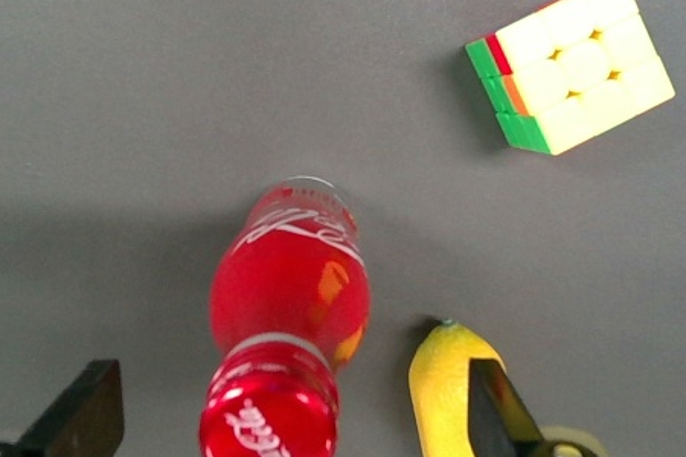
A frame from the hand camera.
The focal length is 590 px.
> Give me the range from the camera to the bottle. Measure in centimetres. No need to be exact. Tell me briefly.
Maybe 16 cm.
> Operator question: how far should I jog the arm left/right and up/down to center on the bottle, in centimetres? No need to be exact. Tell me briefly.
Just 0 cm to the right and 2 cm up.
